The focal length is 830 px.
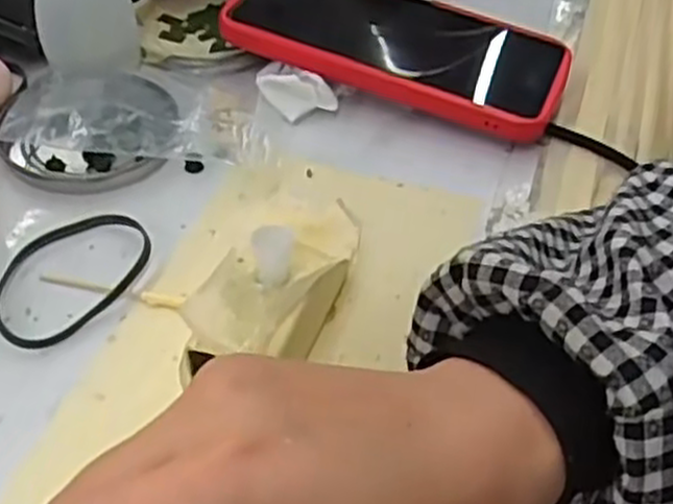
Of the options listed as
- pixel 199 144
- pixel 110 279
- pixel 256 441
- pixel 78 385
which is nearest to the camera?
pixel 256 441

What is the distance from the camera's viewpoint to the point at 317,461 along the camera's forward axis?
171 mm

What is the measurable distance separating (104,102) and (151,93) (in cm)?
2.5

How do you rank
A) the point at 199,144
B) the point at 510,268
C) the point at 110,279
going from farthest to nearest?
the point at 199,144 → the point at 110,279 → the point at 510,268

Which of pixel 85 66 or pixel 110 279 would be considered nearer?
pixel 110 279

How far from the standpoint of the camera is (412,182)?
1.236 ft

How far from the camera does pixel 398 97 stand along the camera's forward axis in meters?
0.399

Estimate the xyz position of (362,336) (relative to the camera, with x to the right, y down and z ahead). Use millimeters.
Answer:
(10, 33, 314)

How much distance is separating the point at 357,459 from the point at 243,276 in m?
0.124

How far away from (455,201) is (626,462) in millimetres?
184

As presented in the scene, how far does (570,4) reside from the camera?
49.3 cm

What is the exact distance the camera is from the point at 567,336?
0.209m

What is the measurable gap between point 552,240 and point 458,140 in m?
0.123

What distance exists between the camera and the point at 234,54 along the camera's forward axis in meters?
0.428

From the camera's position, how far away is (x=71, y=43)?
0.406 m

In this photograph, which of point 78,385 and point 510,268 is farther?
point 78,385

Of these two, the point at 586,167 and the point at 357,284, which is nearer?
the point at 357,284

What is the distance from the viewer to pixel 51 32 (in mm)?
407

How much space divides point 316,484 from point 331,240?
5.71 inches

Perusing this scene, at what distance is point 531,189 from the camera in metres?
0.377

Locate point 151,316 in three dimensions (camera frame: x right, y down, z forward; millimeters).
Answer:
(-70, 25, 318)

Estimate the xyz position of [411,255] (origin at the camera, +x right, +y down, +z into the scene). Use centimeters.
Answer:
(3.2, 0.2, 34.5)

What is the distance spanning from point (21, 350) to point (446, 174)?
0.640 ft
